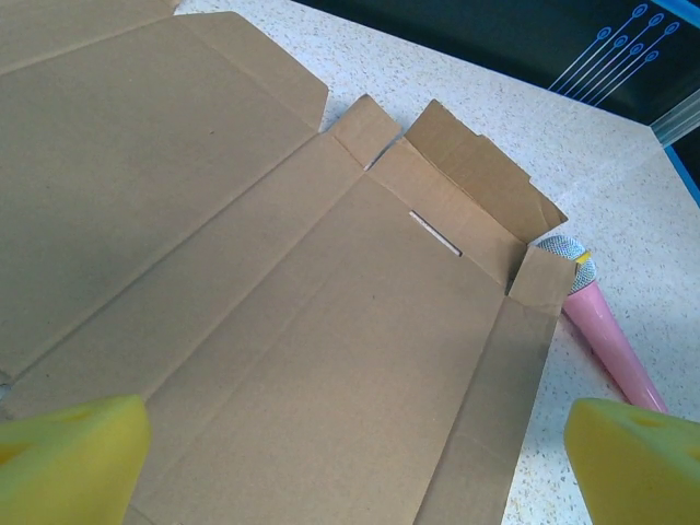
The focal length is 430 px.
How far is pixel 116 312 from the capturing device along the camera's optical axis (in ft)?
0.759

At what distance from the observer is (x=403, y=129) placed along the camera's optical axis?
418 millimetres

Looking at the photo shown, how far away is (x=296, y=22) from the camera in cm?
42.6

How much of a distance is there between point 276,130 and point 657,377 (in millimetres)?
428

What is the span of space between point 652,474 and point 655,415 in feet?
0.055

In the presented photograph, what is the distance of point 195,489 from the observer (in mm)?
210

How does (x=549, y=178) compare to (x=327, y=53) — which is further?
(x=549, y=178)

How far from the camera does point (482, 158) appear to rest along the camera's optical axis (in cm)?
36.7

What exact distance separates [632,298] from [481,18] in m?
0.374

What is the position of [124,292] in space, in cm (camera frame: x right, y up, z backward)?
(-12.7, -1.7, -23.8)

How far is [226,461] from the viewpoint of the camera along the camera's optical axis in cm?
22.1

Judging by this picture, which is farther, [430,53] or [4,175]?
[430,53]

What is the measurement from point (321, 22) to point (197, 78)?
0.581ft

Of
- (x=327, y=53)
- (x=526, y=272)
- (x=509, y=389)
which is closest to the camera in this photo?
(x=509, y=389)

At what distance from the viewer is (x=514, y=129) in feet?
1.694

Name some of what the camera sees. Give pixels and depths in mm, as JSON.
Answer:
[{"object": "narrow slit", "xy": [435, 233], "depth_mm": 369}, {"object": "paper box", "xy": [275, 275], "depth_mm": 284}, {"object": "speckled counter", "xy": [613, 219], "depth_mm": 520}]

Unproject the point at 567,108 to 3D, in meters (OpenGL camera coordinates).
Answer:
(0.315, 0.222, -0.611)

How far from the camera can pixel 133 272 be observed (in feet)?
0.805
